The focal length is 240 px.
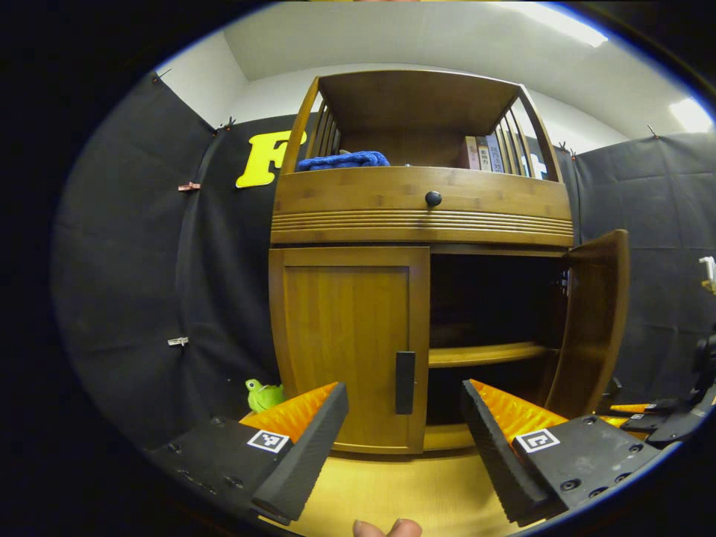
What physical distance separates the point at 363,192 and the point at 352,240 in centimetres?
10.0

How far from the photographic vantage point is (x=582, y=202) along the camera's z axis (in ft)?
2.679

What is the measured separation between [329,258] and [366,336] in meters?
0.164

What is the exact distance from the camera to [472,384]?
127 millimetres

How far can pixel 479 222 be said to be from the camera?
1.164ft

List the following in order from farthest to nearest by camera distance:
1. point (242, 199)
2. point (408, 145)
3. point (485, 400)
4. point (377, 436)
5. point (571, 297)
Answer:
point (242, 199)
point (408, 145)
point (377, 436)
point (571, 297)
point (485, 400)

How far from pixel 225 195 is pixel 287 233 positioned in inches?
28.56

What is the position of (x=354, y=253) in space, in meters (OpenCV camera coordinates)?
(-0.006, -0.028, 0.392)

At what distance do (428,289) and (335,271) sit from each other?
0.158 m

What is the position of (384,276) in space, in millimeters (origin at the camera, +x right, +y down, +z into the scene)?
(43, 15, 388)

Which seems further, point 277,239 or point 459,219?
point 277,239

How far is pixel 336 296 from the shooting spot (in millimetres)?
403

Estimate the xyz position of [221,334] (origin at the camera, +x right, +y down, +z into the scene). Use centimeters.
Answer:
(-60.9, 31.1, 87.9)

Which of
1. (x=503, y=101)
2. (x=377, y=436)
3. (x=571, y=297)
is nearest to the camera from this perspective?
(x=571, y=297)

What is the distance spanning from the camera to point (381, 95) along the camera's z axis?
1.855 feet

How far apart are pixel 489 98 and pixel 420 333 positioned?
2.615 feet

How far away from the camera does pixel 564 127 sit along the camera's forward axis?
2.650ft

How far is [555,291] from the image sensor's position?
0.350 metres

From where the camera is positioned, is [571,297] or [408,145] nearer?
[571,297]

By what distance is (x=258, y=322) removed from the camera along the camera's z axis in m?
0.885

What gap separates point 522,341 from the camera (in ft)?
1.316

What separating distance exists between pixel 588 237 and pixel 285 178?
1.378m

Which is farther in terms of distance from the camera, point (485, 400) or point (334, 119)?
point (334, 119)
